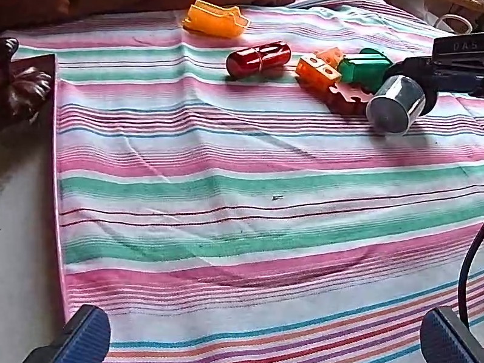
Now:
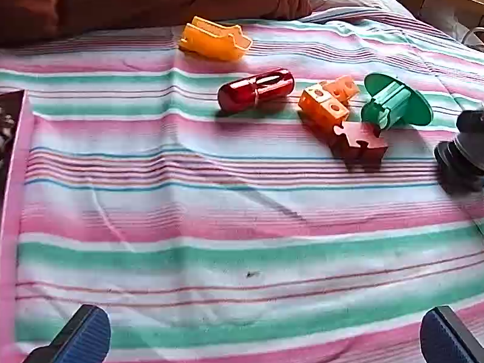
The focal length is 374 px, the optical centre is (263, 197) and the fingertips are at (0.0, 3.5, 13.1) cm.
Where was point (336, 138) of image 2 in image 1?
[332, 97]
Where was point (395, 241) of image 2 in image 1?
[392, 175]
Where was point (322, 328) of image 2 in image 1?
[343, 239]
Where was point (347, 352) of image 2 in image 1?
[367, 257]
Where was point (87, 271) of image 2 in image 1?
[129, 199]
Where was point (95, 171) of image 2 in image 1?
[125, 122]
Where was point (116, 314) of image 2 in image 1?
[161, 232]
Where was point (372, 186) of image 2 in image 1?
[367, 134]
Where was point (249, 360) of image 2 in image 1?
[286, 264]
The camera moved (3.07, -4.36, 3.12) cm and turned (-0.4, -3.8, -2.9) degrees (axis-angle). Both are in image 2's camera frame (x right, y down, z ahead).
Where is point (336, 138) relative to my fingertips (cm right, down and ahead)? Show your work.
In image 1: (332, 97)
Lens distortion: too large to triangulate
Estimated depth: about 28.8 cm
Right of the camera = (x - centre x) * depth / focal length = (336 - 263) * 28.8 / 374 = 5.6 cm
Down from the camera = (y - centre y) * depth / focal length = (138 - 197) * 28.8 / 374 = -4.5 cm
Offset = (right, down, depth) - fingertips = (5.6, -4.5, 28.8) - (0.0, 3.5, 13.1) = (5.6, -8.0, 15.7) cm
Between the fingers? no
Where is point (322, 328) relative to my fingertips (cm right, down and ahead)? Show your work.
In image 1: (343, 239)
Lens distortion: too large to triangulate
Estimated depth: about 19.1 cm
Right of the camera: about 3.2 cm
Down from the camera: about 7.1 cm
Offset = (right, down, depth) - fingertips = (3.2, 7.1, 19.1) - (0.0, 3.5, 13.1) = (3.2, 3.6, 6.0) cm
Between the fingers? no
